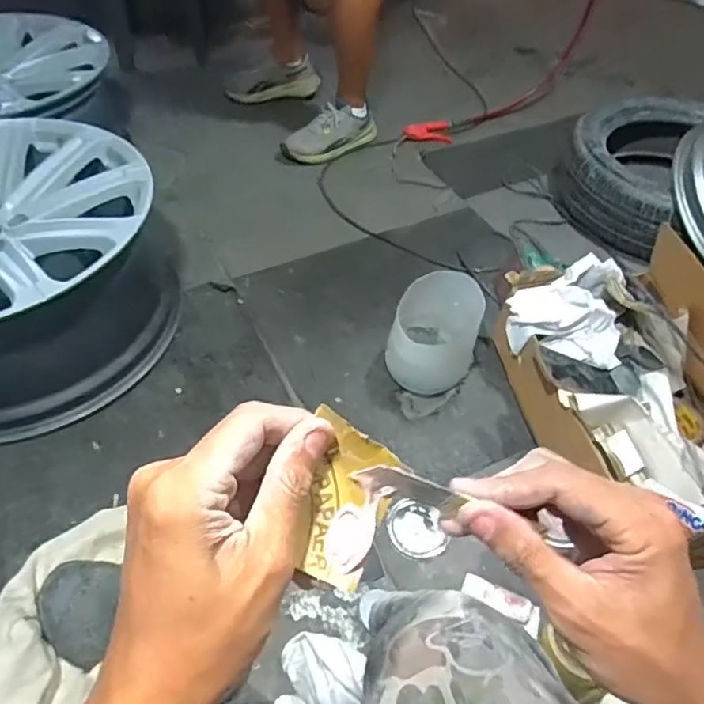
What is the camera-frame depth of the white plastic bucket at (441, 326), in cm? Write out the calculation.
Edges: (451, 270), (421, 396)
True size parallel to the image plane ≈ 22.1 cm
Apparent size = √((451 - 421)² + (396 - 270)²) = 130 px
Focal length ≈ 590 px
Depth = focal length × true size / apparent size = 590 × 22.1 / 130 = 100.3 cm
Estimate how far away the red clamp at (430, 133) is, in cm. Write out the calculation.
Edges: (403, 132), (448, 132)
True size parallel to the image plane ≈ 12.6 cm
Apparent size = 448 - 403 = 45 px
Depth = focal length × true size / apparent size = 590 × 12.6 / 45 = 165.2 cm
